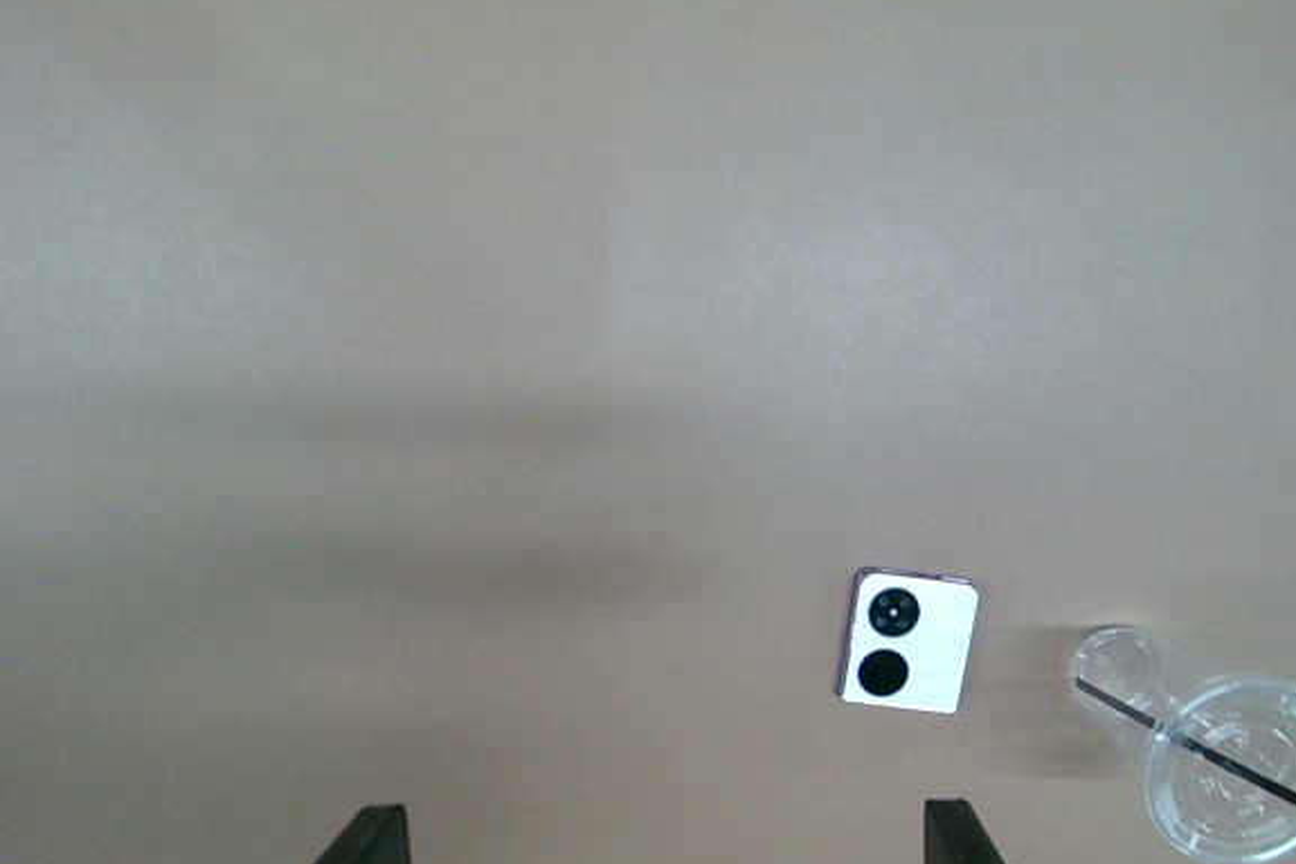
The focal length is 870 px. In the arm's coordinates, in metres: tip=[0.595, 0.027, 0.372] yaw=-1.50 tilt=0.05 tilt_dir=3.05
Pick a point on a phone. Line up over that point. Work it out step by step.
Phone: pixel (925, 644)
Going straight down, the gripper lands at: (706, 495)
Offset right in the image ~ 0.134 m
Offset up in the image ~ -0.093 m
Image right, in the arm's axes = (cos(yaw), sin(yaw)) = (cos(-1.50), sin(-1.50)) = (0.071, -0.997)
Image up, in the arm's axes = (-sin(yaw), cos(yaw)) = (0.997, 0.071)
Move = offset right * image right + offset up * image up = 0.134 * (0.071, -0.997) + (-0.093) * (0.997, 0.071) = (-0.083, -0.140) m
Goal = tip + move = (0.595, 0.027) + (-0.083, -0.140) = (0.512, -0.113) m
Length of the move = sqrt((-0.083)**2 + (-0.140)**2) = 0.163 m
Lined up to begin with (within 0.02 m)? 0.163 >= 0.02, so no
